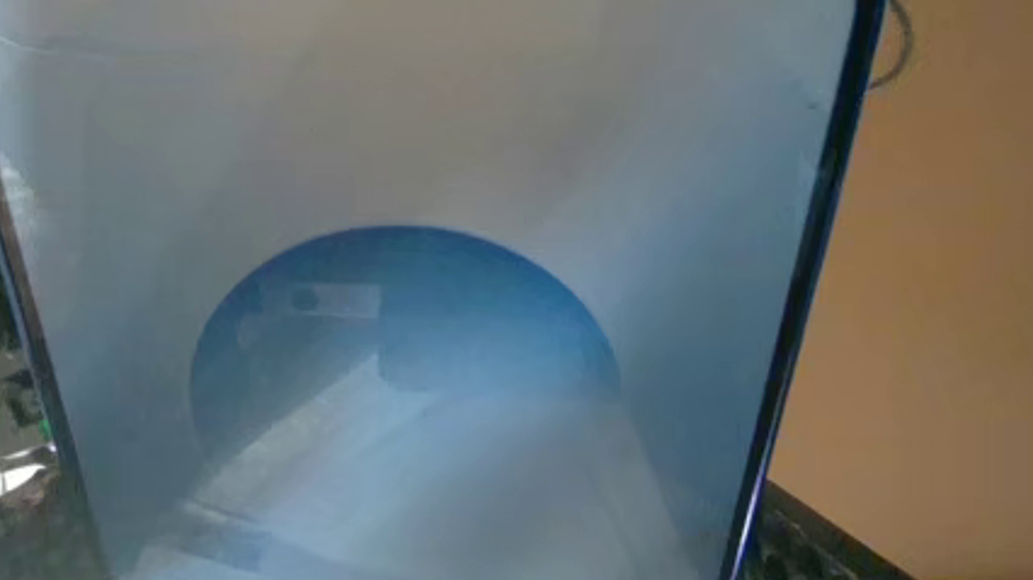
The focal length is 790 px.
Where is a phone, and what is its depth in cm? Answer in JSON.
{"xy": [408, 137], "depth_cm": 6.7}
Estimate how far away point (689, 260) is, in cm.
7.1
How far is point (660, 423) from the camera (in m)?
0.078
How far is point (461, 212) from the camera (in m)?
0.070
